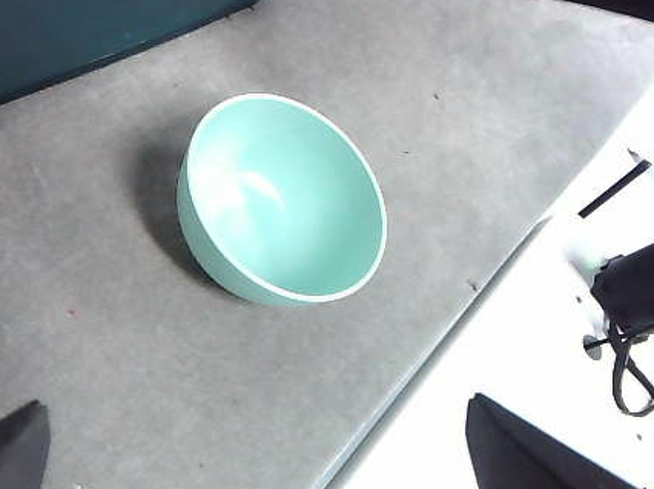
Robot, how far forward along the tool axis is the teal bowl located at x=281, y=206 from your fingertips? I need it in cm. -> Approx. 30.0 centimeters
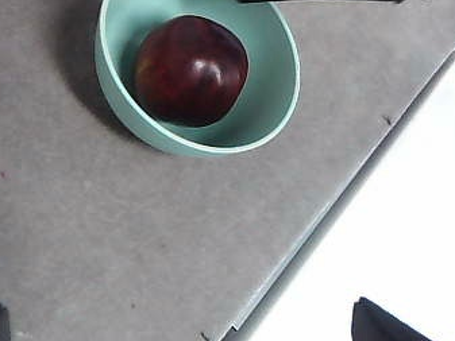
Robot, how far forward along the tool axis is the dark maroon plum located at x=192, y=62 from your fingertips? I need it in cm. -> Approx. 21.0 centimeters
